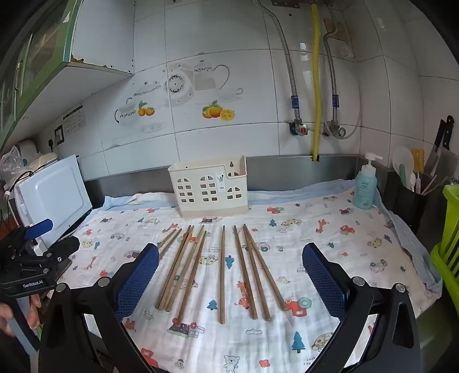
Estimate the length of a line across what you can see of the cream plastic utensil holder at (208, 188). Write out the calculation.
Physical size ≈ 18.7 cm
Opposite edges: (174, 192), (246, 184)
Size in pixels = √((246 − 174)² + (192 − 184)²) = 72 px
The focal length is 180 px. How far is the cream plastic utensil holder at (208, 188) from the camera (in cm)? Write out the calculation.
Distance = focal length × physical size / size in pixels = 180 × 18.7 / 72 = 46.8 cm
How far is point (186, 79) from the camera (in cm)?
45.4
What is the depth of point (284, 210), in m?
0.459
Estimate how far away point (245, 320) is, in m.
0.207
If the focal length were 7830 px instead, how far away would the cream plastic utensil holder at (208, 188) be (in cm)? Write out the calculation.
Distance = focal length × physical size / size in pixels = 7830 × 18.7 / 72 = 2033.6 cm
